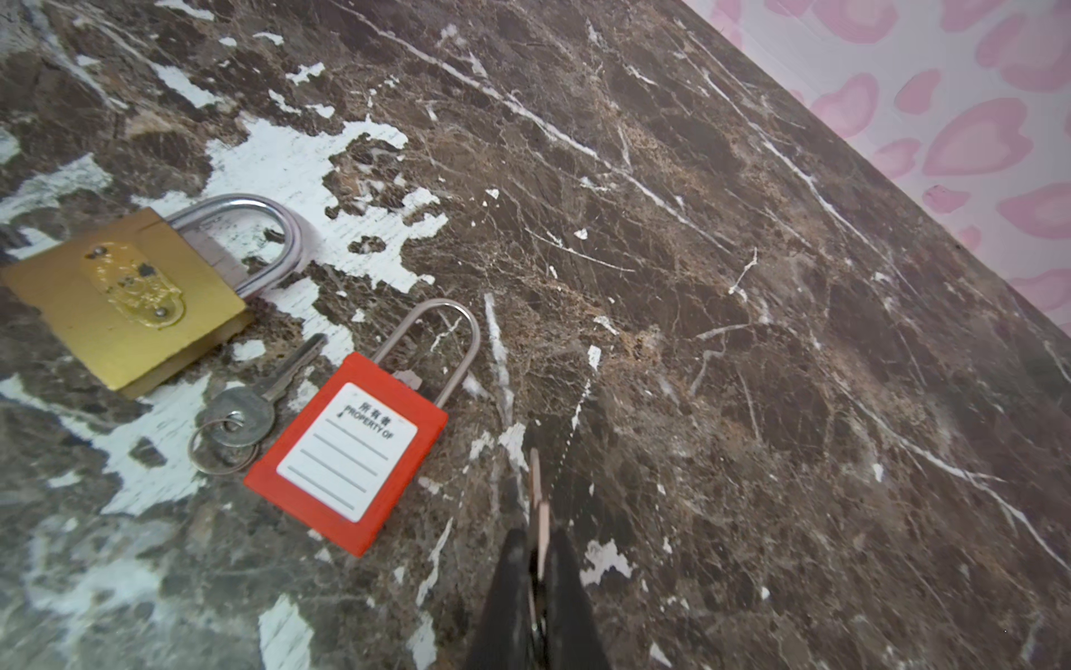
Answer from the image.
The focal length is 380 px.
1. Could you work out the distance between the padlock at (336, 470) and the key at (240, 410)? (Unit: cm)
roughly 4cm
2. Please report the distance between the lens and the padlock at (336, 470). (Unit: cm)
roughly 11cm
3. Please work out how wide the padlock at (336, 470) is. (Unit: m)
roughly 0.04m
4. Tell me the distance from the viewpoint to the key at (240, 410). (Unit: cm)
roughly 12cm
